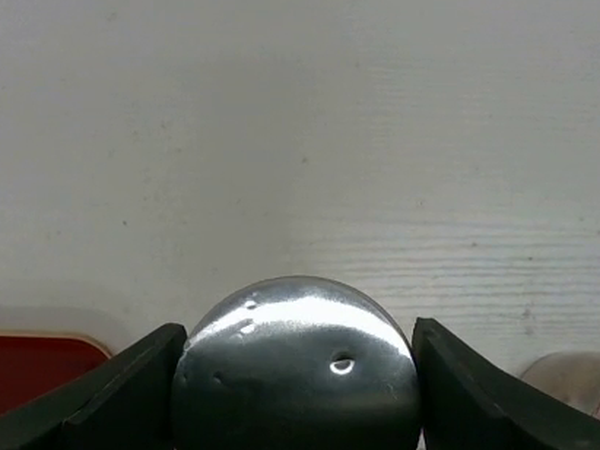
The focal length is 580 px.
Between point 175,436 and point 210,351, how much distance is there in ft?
0.064

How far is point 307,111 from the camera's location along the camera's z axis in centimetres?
30.1

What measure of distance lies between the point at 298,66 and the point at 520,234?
142mm

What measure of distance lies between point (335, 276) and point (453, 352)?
6.62 inches

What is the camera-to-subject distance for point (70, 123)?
12.17 inches

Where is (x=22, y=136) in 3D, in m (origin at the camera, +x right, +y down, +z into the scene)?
(-0.146, -0.046, 0.310)

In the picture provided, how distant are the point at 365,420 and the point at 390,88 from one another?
21.6cm

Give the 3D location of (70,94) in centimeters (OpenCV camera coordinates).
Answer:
(-12.2, -6.9, 31.3)

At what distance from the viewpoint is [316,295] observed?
126mm

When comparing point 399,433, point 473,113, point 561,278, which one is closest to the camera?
point 399,433

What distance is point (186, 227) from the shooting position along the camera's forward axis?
0.292 m

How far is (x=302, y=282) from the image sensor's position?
0.130 meters

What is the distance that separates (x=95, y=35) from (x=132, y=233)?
0.368 feet

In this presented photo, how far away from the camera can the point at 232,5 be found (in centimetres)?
31.7

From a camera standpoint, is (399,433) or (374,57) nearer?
(399,433)

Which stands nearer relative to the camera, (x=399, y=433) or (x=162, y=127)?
(x=399, y=433)

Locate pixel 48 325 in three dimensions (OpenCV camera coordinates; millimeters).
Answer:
(-125, 50, 286)

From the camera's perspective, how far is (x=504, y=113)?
0.962ft

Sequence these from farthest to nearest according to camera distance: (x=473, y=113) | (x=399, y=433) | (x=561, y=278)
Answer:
(x=473, y=113) → (x=561, y=278) → (x=399, y=433)

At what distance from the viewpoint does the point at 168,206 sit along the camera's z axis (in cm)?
29.5

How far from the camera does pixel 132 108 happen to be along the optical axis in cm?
30.8

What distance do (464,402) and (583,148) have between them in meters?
0.233

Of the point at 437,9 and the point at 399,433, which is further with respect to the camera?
the point at 437,9
